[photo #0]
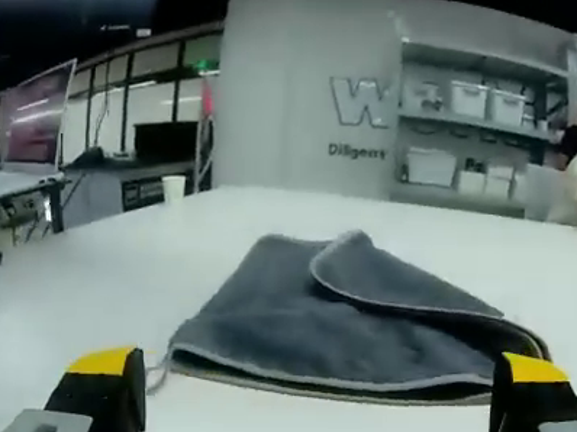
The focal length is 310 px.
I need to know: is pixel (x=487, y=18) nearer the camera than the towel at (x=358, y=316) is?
No.
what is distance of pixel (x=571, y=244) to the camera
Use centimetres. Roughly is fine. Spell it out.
Sixty-six centimetres.
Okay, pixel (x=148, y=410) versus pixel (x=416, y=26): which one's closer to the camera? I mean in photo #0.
Pixel (x=148, y=410).
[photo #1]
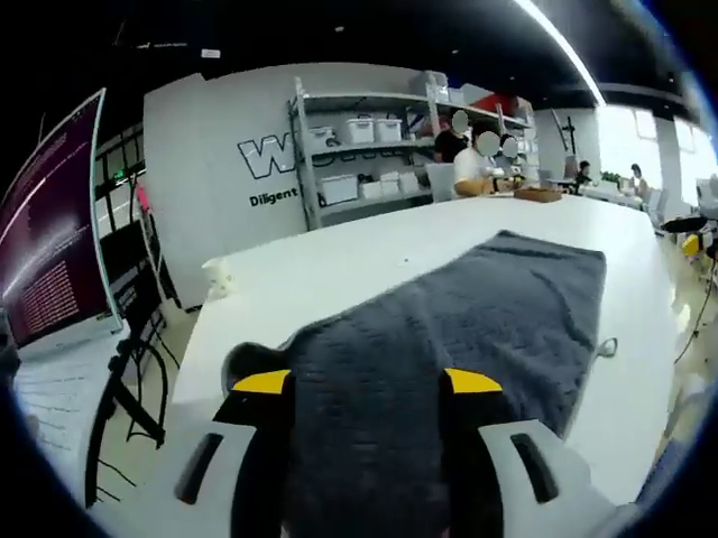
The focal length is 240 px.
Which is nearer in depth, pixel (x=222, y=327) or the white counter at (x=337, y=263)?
Pixel (x=222, y=327).
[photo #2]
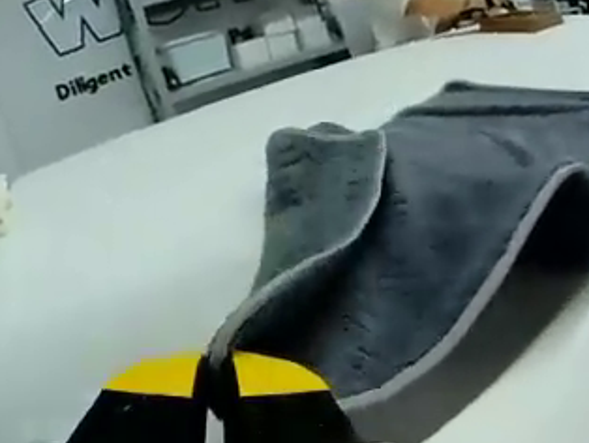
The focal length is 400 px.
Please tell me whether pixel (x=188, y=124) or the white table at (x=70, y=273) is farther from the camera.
Pixel (x=188, y=124).
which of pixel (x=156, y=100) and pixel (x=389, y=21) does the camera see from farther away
Pixel (x=156, y=100).
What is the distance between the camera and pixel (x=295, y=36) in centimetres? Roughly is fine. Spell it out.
Two hundred fifty-eight centimetres.
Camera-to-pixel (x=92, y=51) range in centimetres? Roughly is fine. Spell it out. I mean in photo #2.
Two hundred twenty centimetres.
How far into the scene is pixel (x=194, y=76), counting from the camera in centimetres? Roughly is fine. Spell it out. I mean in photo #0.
Three hundred forty-nine centimetres.
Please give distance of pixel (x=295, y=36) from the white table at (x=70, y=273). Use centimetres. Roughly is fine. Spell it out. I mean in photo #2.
Two hundred sixty-two centimetres.
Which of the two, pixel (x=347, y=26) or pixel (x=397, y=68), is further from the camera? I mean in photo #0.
Pixel (x=347, y=26).
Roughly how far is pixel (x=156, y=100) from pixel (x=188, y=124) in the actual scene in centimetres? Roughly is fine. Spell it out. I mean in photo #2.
One hundred seventy centimetres.
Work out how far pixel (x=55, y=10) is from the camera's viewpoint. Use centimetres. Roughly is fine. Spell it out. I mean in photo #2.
One hundred ninety-seven centimetres.
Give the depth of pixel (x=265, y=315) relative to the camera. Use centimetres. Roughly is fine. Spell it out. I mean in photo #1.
Forty centimetres.
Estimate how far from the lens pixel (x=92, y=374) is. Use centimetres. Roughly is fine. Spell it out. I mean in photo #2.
Twenty-two centimetres.
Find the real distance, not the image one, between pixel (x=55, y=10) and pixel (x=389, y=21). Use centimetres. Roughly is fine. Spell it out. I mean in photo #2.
Two hundred seven centimetres.
